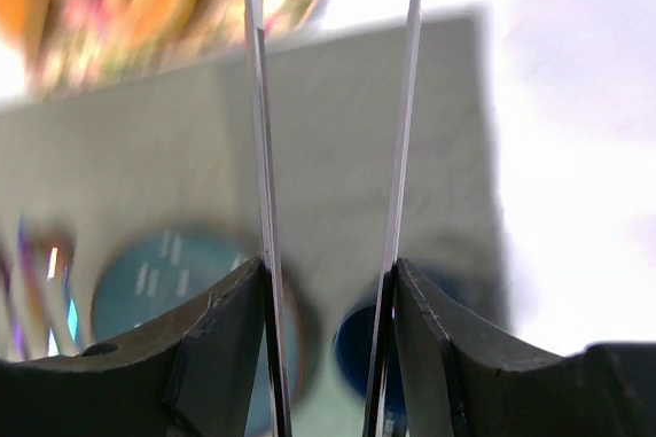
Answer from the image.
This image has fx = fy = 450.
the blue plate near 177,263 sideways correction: left 147 mm
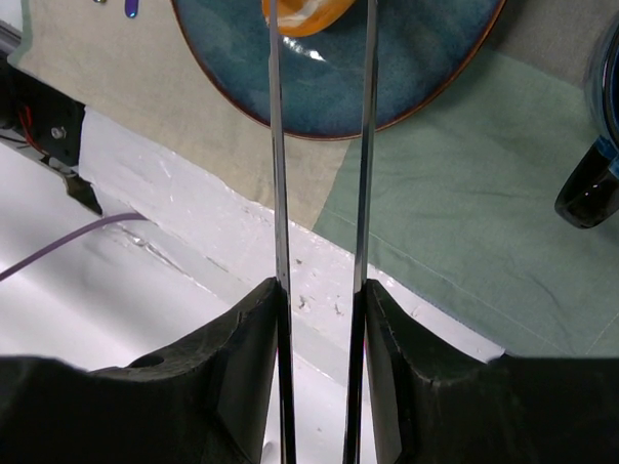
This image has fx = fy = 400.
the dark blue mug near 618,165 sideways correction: right 115 mm
